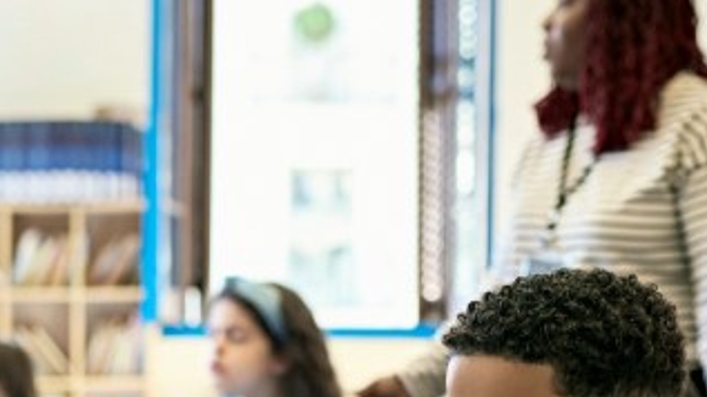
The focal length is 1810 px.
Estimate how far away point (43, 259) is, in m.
6.934
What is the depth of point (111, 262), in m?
6.992
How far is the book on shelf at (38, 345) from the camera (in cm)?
701.6
